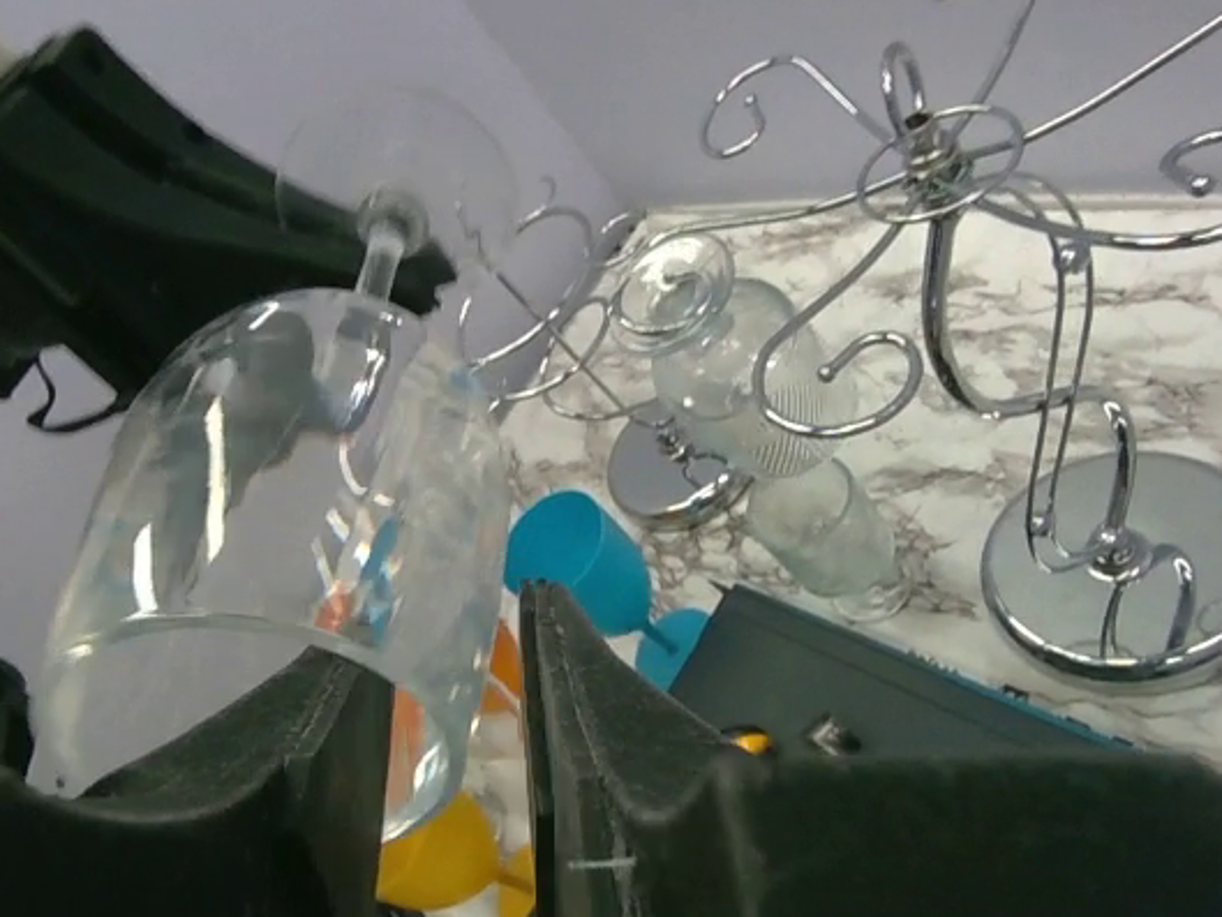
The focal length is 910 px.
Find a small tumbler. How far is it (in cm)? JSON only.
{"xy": [814, 520], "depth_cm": 52.2}
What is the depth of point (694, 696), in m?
0.60
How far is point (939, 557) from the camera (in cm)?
58.9
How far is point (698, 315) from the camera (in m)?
0.35
